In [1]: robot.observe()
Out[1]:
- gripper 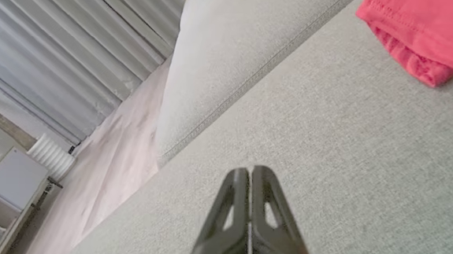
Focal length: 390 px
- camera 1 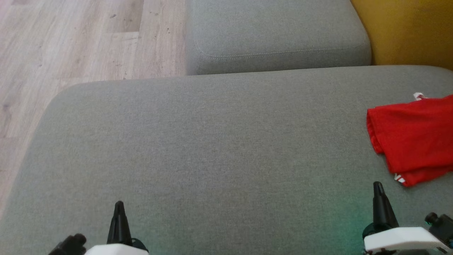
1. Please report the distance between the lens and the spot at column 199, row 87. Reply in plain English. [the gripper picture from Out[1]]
The spot at column 199, row 87 is at a depth of 0.716 m.
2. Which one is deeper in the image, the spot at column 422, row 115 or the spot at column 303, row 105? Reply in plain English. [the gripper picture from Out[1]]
From the camera's viewpoint, the farther of the spot at column 303, row 105 and the spot at column 422, row 115 is the spot at column 303, row 105.
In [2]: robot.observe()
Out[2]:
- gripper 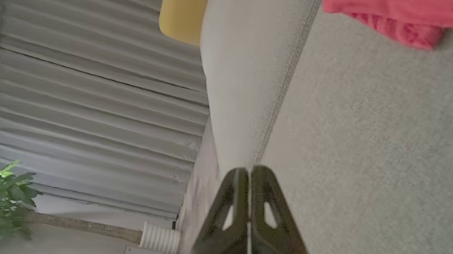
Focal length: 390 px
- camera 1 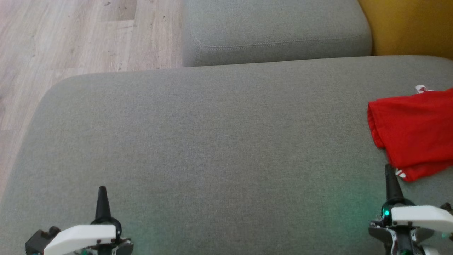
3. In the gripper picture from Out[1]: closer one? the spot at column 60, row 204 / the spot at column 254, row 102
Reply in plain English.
In the depth comparison of the spot at column 60, row 204 and the spot at column 254, row 102, the closer one is the spot at column 254, row 102.
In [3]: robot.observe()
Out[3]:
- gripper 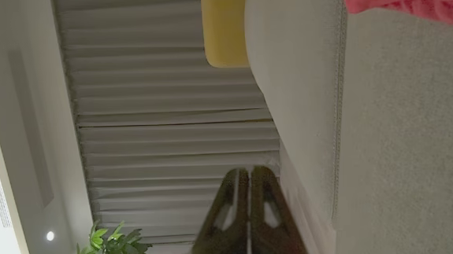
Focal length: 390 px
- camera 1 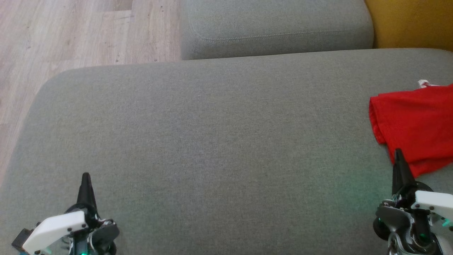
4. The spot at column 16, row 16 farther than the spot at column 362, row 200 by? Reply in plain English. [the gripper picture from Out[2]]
The offset in depth of the spot at column 16, row 16 relative to the spot at column 362, row 200 is 3.328 m.
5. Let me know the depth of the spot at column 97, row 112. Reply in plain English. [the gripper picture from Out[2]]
As far as I can tell, the spot at column 97, row 112 is 3.870 m from the camera.
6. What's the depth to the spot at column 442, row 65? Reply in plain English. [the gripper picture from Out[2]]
The depth of the spot at column 442, row 65 is 0.184 m.
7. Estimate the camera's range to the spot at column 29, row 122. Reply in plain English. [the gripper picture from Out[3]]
The picture puts the spot at column 29, row 122 at a depth of 3.664 m.
